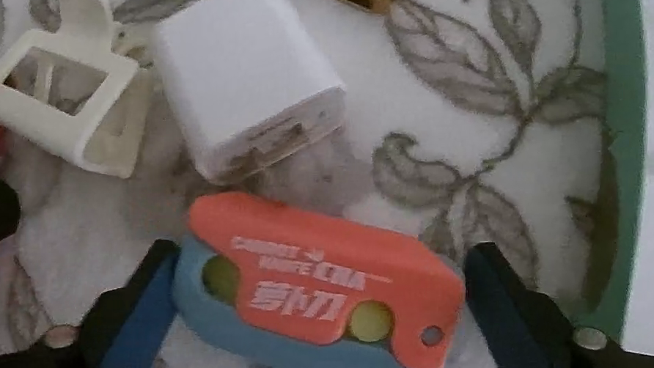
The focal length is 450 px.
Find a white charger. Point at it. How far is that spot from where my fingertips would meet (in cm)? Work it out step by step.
Where the fingertips would meet: at (323, 248), depth ≈ 12.9 cm
White charger: at (253, 92), depth ≈ 10.8 cm
Forward = object depth - fingertip depth = 10.8 - 12.9 = -2.1 cm
Right of the fingertips ≈ -1.7 cm
Down from the fingertips ≈ -4.4 cm
Total distance = √(forward² + right² + down²) = √((-2.1)² + (-1.7)² + (-4.4)²) = 5.2 cm
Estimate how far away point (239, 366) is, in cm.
11.5
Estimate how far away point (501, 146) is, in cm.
12.7
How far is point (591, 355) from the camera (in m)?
0.064
